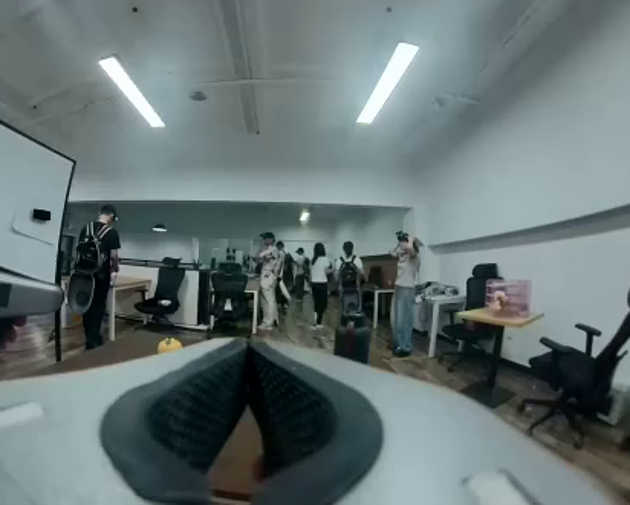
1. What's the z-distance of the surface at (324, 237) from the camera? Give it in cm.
566.4 cm.
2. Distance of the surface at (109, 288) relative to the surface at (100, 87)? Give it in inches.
117.2 in.
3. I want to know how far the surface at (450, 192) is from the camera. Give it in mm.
3189 mm.
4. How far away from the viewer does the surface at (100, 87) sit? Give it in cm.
191.6 cm.
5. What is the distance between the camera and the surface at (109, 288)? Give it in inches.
78.1 in.
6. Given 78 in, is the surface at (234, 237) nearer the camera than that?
No.
